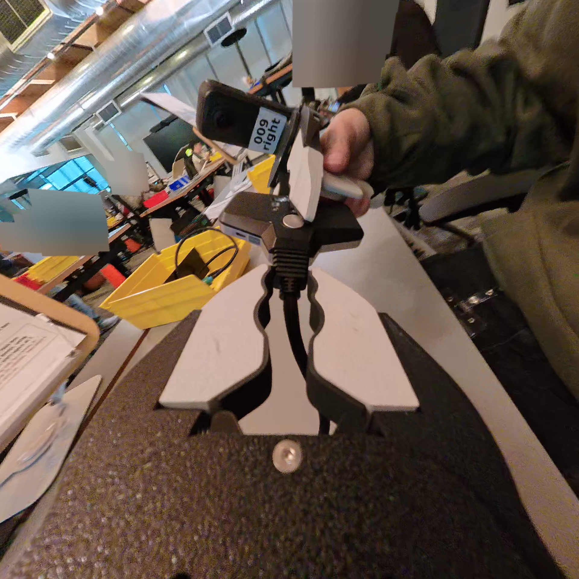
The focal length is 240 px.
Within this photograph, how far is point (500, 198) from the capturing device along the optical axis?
0.394 m

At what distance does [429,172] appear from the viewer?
0.981 ft

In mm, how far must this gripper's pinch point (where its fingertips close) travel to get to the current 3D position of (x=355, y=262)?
299

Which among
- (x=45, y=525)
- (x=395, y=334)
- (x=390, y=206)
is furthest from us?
(x=390, y=206)

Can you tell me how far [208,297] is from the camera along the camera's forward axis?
1.540ft

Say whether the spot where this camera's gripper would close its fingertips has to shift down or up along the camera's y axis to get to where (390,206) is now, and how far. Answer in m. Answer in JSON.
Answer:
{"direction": "up", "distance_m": 0.499}

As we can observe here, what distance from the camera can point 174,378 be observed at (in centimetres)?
6.9

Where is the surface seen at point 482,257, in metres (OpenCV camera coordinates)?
(0.269, -0.045, 0.339)

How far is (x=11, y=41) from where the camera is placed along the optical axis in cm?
257.2

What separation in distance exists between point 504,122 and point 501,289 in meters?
0.189

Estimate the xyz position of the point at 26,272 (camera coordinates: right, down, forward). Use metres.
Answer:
(-1.591, -0.103, 1.467)

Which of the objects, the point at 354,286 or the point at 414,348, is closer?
the point at 414,348

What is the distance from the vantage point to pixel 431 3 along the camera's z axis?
2.654 metres

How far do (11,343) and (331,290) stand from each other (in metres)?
0.518

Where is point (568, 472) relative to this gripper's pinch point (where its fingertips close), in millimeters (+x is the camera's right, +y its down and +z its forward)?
(203, 143, 33)

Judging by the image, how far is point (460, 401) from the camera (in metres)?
0.063

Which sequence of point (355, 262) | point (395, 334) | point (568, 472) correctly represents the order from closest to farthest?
point (395, 334), point (568, 472), point (355, 262)

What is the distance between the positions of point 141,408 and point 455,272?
0.395m

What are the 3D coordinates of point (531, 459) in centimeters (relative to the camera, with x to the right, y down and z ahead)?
(16.7, 11.7, 16.7)

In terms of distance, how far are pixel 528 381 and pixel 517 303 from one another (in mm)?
79

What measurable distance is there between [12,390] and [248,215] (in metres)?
0.446

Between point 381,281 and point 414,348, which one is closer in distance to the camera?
point 414,348

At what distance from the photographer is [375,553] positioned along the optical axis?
1.49 inches

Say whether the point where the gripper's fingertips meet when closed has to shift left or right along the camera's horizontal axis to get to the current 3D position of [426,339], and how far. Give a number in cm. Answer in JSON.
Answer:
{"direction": "right", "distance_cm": 14.9}

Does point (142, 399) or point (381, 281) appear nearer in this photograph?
point (142, 399)

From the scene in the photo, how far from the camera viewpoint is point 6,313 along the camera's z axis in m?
0.385

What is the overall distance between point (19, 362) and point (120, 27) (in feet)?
20.638
